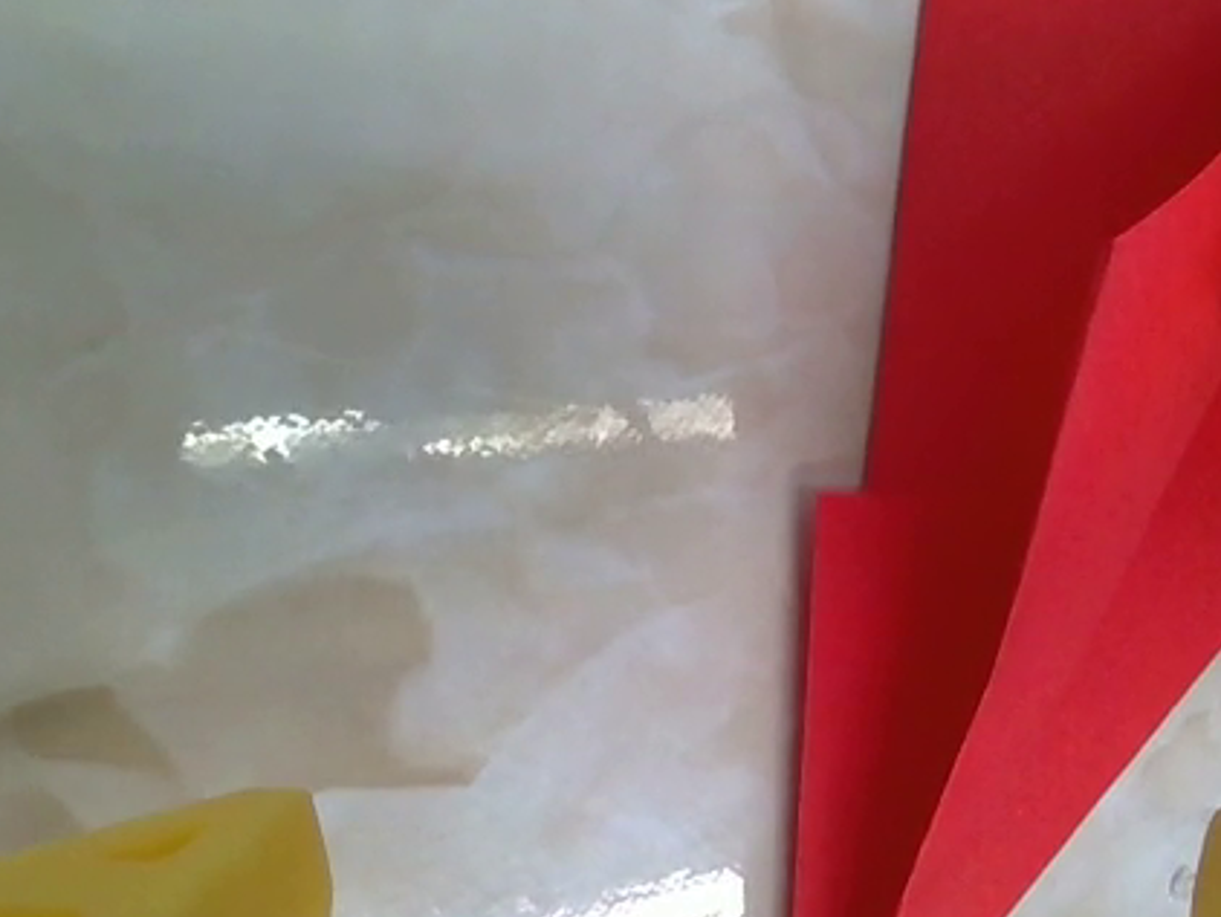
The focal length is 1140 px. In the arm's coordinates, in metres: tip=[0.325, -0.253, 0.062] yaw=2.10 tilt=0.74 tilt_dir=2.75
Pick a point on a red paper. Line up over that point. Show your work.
Red paper: pixel (1153, 39)
Going straight down, the gripper lands at: (529, 719)
Offset right in the image ≈ 0.090 m
Offset up in the image ≈ 0.091 m
Image right, in the arm's axes = (cos(yaw), sin(yaw)) = (cos(2.10), sin(2.10)) = (-0.505, 0.863)
Image up, in the arm's axes = (-sin(yaw), cos(yaw)) = (-0.863, -0.505)
Move = offset right × image right + offset up × image up = 0.090 × (-0.505, 0.863) + 0.091 × (-0.863, -0.505) = (-0.124, 0.032) m
Goal = tip + move = (0.325, -0.253) + (-0.124, 0.032) = (0.201, -0.221) m
Length of the move = √((-0.124)² + 0.032²) = 0.128 m
Already lined up (within 0.02 m)? 0.128 ≥ 0.02, so no
